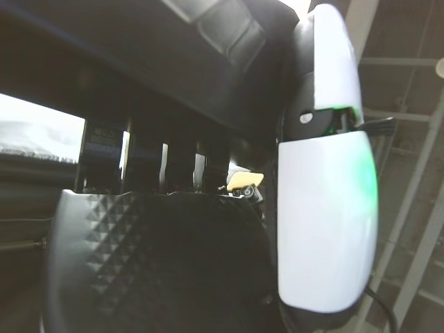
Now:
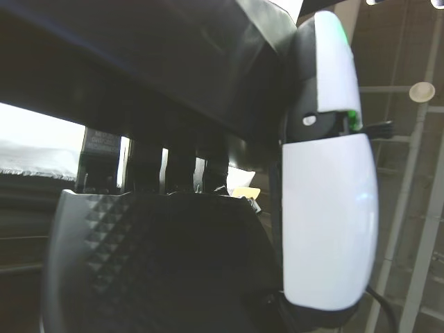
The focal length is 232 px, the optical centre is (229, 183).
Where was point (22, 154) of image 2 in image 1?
out of view
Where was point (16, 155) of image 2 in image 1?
out of view
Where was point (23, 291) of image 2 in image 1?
[11, 270]
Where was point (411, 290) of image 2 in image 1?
[411, 272]
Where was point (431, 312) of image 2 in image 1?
[428, 295]
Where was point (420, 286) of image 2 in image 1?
[421, 269]
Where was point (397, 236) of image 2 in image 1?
[403, 219]
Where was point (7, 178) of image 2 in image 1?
out of view
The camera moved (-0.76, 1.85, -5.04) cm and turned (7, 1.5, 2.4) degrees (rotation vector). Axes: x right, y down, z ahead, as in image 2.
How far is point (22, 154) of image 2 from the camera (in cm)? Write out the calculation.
Match in image 1: out of view, so can't triangulate
Depth by eye ~ 30.7 cm
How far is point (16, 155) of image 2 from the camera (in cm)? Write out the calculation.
Match in image 1: out of view, so can't triangulate
Depth by eye ~ 30.2 cm
